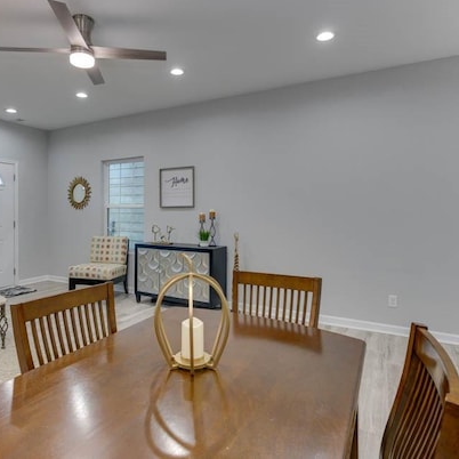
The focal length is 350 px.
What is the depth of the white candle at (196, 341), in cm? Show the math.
Edges: (195, 316), (194, 361)
True span ≈ 14.1 cm
Apparent span = √((195 - 194)² + (361 - 316)²) = 45 px
Distance = focal length × true span / apparent span = 350 × 14.1 / 45 = 109.7 cm
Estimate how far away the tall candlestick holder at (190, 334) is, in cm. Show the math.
Edges: (190, 257), (172, 369)
True span ≈ 35.9 cm
Apparent span = √((190 - 172)² + (369 - 257)²) = 113 px
Distance = focal length × true span / apparent span = 350 × 35.9 / 113 = 111.2 cm
